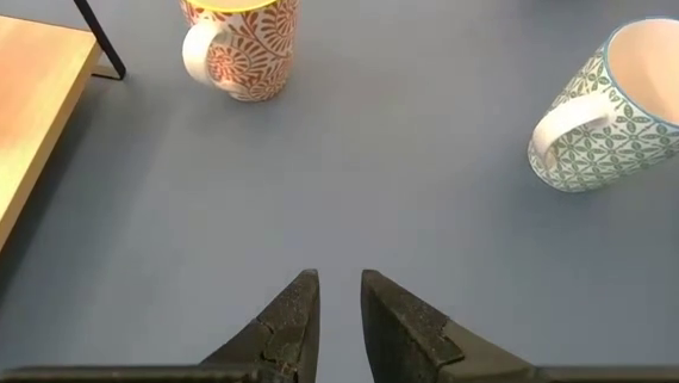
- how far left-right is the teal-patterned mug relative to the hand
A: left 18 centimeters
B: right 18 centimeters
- B: right 18 centimeters
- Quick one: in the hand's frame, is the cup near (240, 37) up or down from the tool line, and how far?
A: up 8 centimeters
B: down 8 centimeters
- A: up 8 centimeters
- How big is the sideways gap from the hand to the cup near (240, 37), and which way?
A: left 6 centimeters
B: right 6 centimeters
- A: left 6 centimeters
